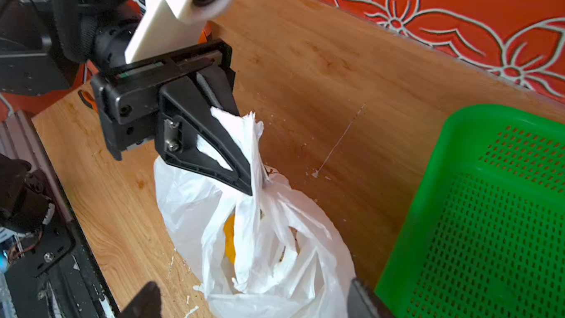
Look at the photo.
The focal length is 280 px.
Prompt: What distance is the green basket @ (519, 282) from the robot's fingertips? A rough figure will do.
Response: That's about 420 millimetres.

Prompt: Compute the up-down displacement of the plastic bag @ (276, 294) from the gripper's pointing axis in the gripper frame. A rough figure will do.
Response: 73 millimetres down in the tool frame.

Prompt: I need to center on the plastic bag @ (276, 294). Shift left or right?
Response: My answer: right.

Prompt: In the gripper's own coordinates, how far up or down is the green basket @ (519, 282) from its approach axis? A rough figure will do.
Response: Move the gripper 213 millimetres down.

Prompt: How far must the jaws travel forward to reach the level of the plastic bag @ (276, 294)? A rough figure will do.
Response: Looks like 52 millimetres.

